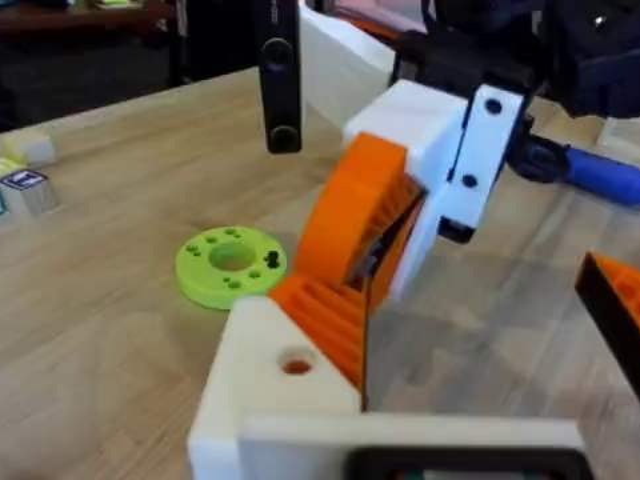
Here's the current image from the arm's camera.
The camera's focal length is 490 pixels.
- the surface at (303, 31) vs the surface at (143, 296), which is further away
= surface at (143, 296)
- If you stretched a string from the surface at (143, 296) straight to the surface at (480, 86), how long would it be (centimetres)? Round it. Leave out the unit.
= 30
- Along the viewing direction, how far away is the surface at (480, 86) (centimetres)? Round it. Leave out the unit.
= 20
- Can you tell how far the surface at (47, 52) is from the camera (centimetres)? Round it. Leave out the unit.
= 283
